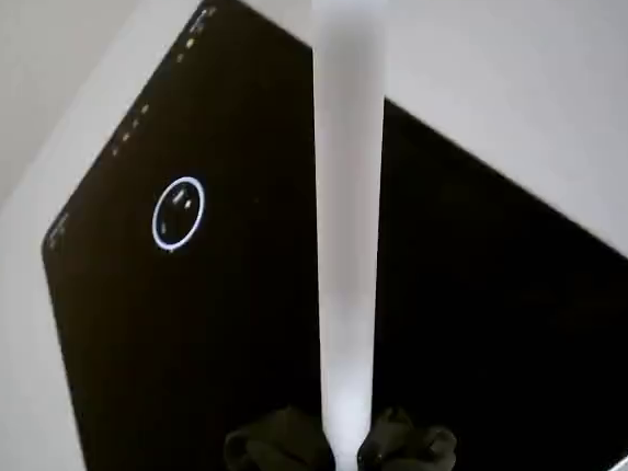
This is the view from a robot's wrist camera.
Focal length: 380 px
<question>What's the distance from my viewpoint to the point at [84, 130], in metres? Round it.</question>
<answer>approx. 0.35 m</answer>
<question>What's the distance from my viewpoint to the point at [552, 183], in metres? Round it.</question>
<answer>approx. 0.12 m</answer>
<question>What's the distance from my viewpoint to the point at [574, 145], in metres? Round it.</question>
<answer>approx. 0.12 m</answer>
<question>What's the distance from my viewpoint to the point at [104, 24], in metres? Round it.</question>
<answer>approx. 0.36 m</answer>
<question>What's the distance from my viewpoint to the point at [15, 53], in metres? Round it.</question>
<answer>approx. 0.33 m</answer>
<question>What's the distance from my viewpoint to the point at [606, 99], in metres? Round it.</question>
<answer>approx. 0.13 m</answer>
